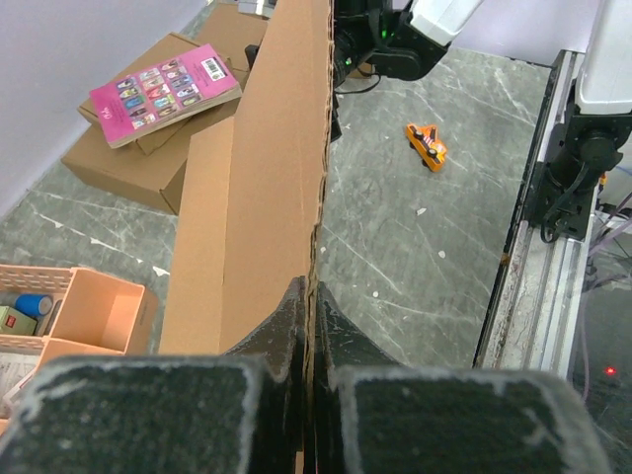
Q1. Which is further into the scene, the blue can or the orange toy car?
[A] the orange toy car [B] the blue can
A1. [A] the orange toy car

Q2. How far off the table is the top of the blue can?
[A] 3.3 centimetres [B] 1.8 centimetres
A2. [A] 3.3 centimetres

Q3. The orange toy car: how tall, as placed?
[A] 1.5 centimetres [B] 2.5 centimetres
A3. [B] 2.5 centimetres

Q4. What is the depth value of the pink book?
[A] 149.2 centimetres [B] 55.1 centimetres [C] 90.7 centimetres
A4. [B] 55.1 centimetres

